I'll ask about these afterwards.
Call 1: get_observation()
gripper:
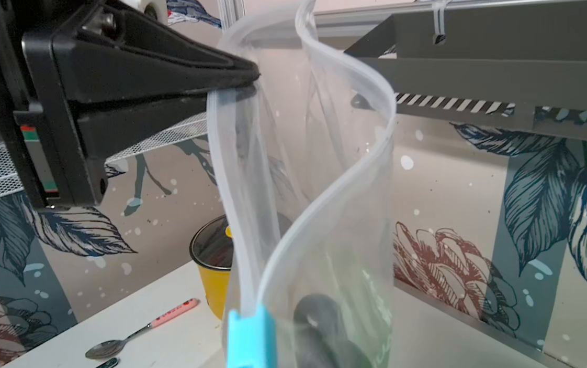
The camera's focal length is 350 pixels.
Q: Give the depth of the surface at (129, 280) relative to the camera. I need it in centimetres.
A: 74.6 centimetres
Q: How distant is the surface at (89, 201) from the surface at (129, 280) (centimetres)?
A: 67.1 centimetres
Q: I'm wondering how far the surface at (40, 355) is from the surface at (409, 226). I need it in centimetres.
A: 64.8 centimetres
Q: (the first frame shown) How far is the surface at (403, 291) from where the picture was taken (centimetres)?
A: 63.6 centimetres
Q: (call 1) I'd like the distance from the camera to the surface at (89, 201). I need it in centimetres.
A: 15.3 centimetres
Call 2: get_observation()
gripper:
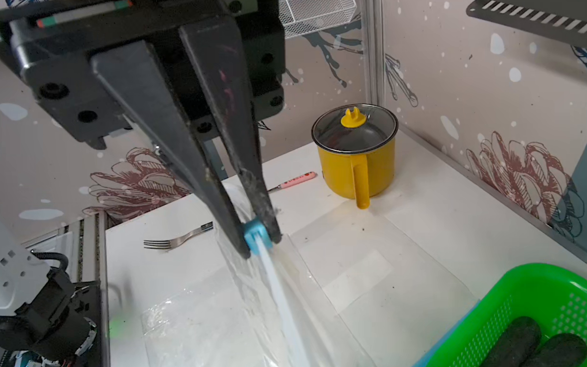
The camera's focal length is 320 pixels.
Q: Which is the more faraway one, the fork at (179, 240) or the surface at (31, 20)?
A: The fork at (179, 240)
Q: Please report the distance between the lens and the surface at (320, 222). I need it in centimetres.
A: 63.7 centimetres
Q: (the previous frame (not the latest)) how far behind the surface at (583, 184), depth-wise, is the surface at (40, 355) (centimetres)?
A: 15.5 centimetres
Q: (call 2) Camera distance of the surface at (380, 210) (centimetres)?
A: 62.4 centimetres
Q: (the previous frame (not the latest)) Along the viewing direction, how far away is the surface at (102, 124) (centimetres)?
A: 14.0 centimetres
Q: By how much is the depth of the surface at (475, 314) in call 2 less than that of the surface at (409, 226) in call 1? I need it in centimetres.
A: 28.9 centimetres
